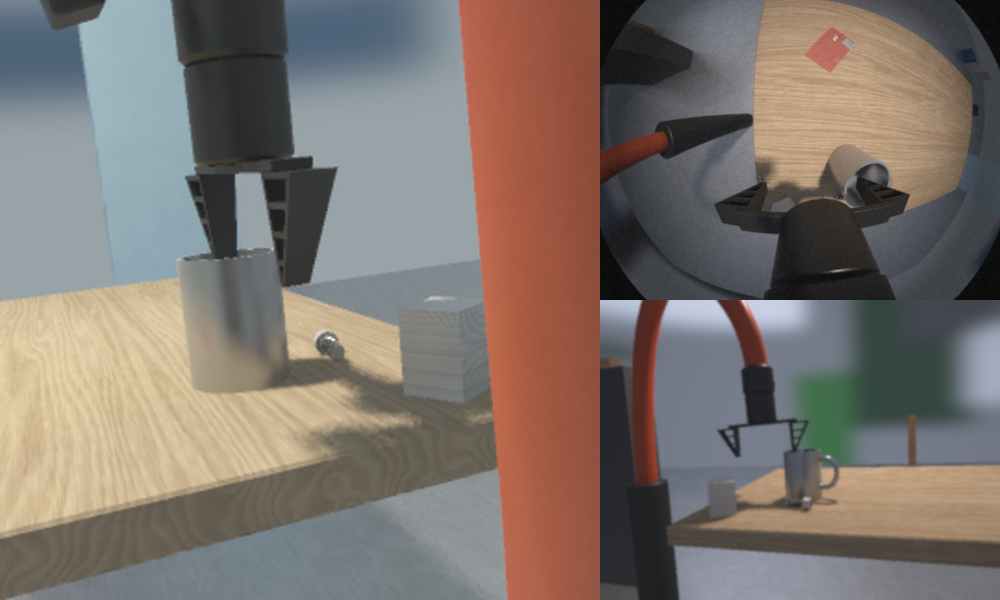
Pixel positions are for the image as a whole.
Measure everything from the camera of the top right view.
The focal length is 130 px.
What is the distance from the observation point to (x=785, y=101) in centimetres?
20.4

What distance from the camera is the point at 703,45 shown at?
0.610m

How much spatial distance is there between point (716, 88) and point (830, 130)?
88.7 cm

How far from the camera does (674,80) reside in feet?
2.169

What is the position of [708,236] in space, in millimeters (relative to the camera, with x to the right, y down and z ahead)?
(-1120, 1050, 1115)

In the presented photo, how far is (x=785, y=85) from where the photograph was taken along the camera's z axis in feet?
0.648

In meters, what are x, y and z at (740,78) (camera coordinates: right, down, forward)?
(-0.385, -0.462, 0.718)

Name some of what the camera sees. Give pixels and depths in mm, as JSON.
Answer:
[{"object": "card", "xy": [830, 49], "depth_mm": 180}, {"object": "mug", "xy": [851, 163], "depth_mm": 160}]

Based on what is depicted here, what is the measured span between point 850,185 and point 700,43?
1.313 meters

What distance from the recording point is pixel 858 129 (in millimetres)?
220

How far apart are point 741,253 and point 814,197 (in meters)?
1.688

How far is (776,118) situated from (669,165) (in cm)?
141.5

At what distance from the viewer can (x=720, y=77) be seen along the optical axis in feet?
2.307

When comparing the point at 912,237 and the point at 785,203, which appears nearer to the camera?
the point at 785,203

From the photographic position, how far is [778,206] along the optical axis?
0.785 feet

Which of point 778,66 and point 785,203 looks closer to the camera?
point 778,66

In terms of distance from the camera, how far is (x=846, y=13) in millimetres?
154

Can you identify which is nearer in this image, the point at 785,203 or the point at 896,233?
the point at 785,203
